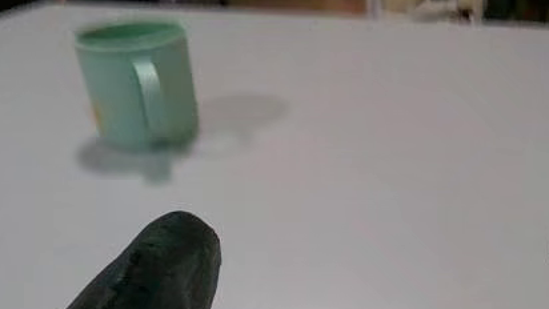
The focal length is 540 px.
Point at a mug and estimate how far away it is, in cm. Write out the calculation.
Location: (137, 83)
Opposite edges: (87, 93), (192, 76)
Apparent span = √((192 - 87)² + (93 - 76)²) = 106 px
Actual span ≈ 7.2 cm
Distance = focal length × actual span / apparent span = 540 × 7.2 / 106 = 36.7 cm
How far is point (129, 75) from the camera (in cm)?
35.6
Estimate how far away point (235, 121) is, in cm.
43.0
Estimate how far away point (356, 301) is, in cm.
25.3
